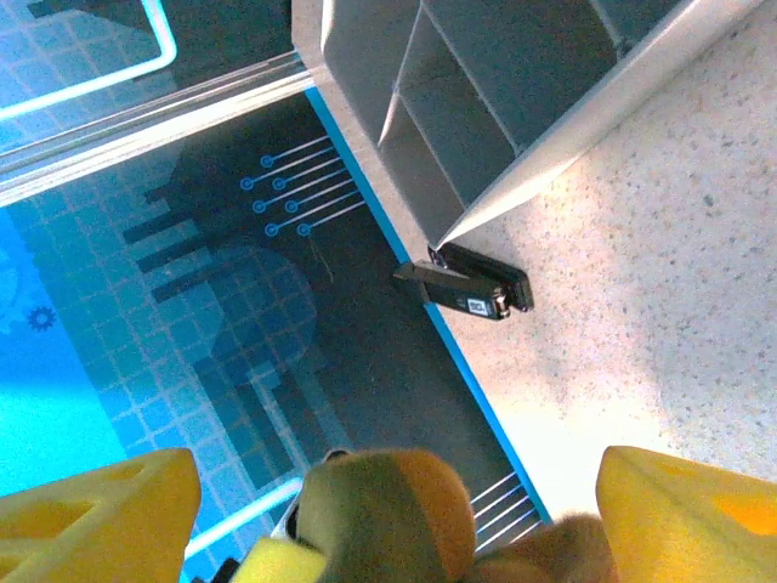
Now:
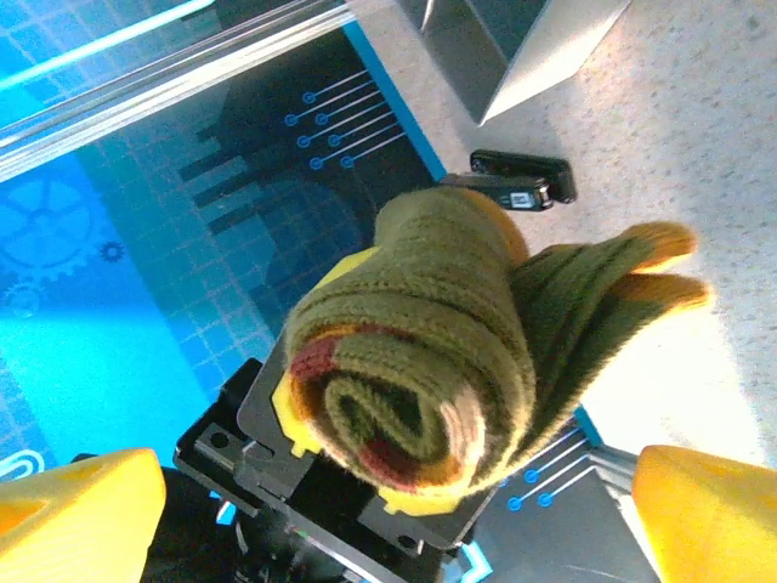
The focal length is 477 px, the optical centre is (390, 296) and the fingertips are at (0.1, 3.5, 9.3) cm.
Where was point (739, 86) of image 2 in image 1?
[696, 252]
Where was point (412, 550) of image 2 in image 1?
out of view
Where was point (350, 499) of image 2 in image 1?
out of view
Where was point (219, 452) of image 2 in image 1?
out of view
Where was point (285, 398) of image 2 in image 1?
out of view
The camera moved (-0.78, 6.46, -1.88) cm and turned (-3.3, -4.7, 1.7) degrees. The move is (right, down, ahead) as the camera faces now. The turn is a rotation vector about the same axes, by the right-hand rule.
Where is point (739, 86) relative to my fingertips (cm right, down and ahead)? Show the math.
Match in image 1: (696, 252)
Lens distortion: small
With the camera's turn undone = (696, 252) rotated by (3.3, 4.7, -1.7) degrees = (755, 210)
Parallax in y = 210 − 86 = 124 px
Pixels from centre = 210 − 296 = -86 px
Depth = (focal length × move down − pixels from centre × move ahead) ÷ parallax = (477 × 6.46 − (-86) × (-1.88)) ÷ 124 = (3081.42 − 161.68) ÷ 124 = 2919.74 ÷ 124 = 23.5 cm
Right of the camera ≈ 17.5 cm
Down from the camera ≈ -10.5 cm
Offset = (right, down, depth) − fingertips = (17.5, -10.5, 23.5) − (0.1, 3.5, 9.3) = (17.4, -14.0, 14.2) cm
Would the fingertips close on that exact spot? no
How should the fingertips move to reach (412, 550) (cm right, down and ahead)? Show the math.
Match in image 1: out of view, so can't triangulate
Depth ≈ 13.9 cm
Right of the camera = (x − centre x) × depth ÷ focal length = (412 − 390) × 13.9 ÷ 477 = 0.6 cm
Down from the camera = (y − centre y) × depth ÷ focal length = (550 − 296) × 13.9 ÷ 477 = 7.4 cm
Offset = (right, down, depth) − fingertips = (0.6, 7.4, 13.9) − (0.1, 3.5, 9.3) = (0.5, 3.9, 4.6) cm
Would the fingertips close on that exact spot? no
